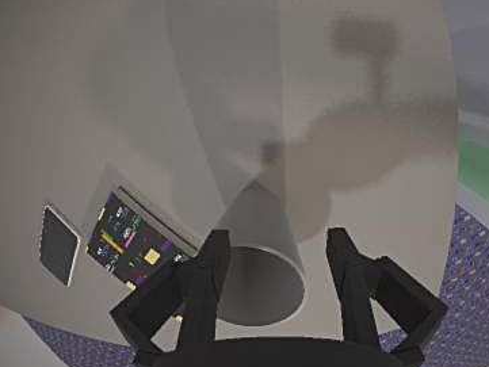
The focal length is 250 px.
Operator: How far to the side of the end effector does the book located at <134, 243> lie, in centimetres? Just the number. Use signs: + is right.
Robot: -16.6
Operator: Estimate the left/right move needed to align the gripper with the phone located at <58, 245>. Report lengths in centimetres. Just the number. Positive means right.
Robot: -33.7
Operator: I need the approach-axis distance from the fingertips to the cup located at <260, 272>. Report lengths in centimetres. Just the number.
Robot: 5.9
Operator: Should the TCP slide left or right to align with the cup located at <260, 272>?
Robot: left
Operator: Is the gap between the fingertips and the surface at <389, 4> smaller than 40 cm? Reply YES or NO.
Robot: YES.
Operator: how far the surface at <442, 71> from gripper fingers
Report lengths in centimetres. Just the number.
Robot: 22.9
